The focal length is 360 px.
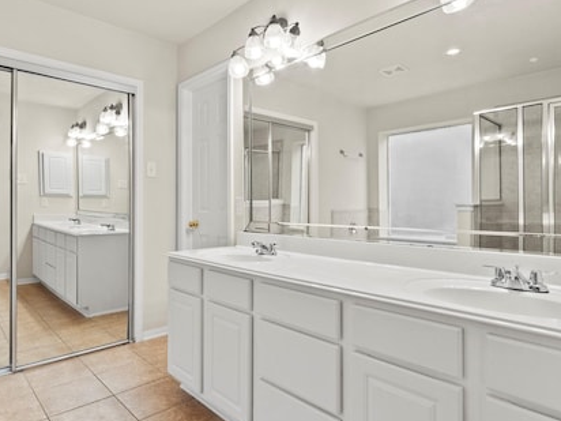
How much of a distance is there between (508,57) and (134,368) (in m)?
2.61

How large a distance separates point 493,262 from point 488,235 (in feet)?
0.36

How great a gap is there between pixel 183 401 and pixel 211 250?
2.90 ft

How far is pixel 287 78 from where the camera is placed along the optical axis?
2.25 meters

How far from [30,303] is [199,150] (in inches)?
65.2

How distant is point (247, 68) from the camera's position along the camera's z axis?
235 centimetres

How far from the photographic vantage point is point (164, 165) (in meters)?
2.99

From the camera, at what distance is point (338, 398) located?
4.07 feet

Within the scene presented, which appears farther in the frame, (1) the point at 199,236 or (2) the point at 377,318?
(1) the point at 199,236

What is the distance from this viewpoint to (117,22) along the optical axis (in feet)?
8.77

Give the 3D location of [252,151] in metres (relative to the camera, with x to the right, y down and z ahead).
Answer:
(-0.20, -0.40, 2.48)

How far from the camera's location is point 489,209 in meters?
1.50

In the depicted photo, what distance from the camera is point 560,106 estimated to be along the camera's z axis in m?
1.36

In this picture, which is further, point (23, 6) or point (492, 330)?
point (23, 6)

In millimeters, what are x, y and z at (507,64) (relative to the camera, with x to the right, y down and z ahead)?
(838, -544, 1472)

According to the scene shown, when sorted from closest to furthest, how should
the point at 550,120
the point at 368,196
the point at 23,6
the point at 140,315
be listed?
the point at 550,120, the point at 368,196, the point at 23,6, the point at 140,315

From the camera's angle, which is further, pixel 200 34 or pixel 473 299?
pixel 200 34

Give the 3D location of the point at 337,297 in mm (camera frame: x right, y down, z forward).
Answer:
(184, 297, 1252)

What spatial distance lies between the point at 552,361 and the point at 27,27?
310cm

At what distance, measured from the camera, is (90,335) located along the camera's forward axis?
2.65 metres

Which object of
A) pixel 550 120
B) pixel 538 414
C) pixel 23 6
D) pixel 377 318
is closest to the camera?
pixel 538 414

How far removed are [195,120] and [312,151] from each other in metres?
1.33

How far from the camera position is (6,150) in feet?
7.37
